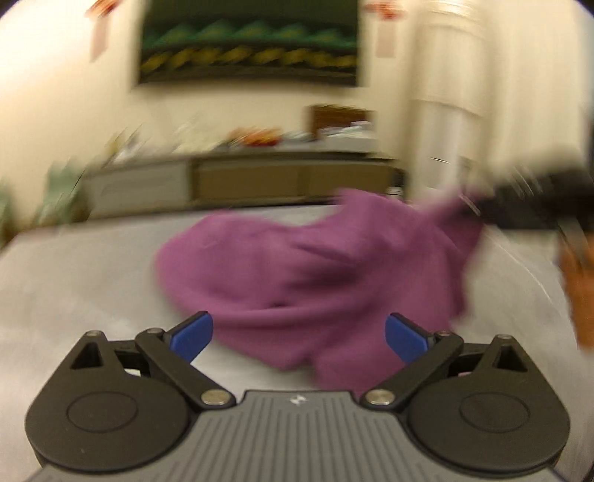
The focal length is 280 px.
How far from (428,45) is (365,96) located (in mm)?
621

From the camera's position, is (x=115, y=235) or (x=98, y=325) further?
(x=115, y=235)

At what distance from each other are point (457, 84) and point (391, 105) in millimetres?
556

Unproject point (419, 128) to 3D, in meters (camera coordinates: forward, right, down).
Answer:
(1.630, 0.812, -0.855)

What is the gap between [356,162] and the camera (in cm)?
149.0

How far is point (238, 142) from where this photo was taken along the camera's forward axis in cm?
140.8

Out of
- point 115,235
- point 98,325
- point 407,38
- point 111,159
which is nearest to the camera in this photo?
point 98,325

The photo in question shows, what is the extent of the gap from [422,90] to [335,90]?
59.7 centimetres

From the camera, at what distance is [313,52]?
4.401 ft

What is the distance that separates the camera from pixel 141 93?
4.105ft

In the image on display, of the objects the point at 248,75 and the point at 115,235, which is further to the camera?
the point at 248,75

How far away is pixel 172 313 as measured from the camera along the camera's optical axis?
12.16 inches

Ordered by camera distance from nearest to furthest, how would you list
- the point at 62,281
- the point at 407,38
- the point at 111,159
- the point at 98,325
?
the point at 98,325
the point at 62,281
the point at 111,159
the point at 407,38

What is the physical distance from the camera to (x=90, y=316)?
27.8 cm

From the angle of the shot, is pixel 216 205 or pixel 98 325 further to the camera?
pixel 216 205

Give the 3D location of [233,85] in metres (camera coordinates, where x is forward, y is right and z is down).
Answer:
(1.415, -0.400, -1.014)

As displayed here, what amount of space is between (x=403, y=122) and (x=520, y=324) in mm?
1918

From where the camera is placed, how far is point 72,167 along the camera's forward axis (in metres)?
1.219

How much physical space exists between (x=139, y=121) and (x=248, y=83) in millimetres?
707

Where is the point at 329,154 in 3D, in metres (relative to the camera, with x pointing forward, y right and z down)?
(1.469, 0.164, -0.551)

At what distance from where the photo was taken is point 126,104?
1249 mm

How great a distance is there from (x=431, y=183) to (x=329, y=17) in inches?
50.95

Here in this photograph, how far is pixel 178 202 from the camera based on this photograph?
1.364 meters
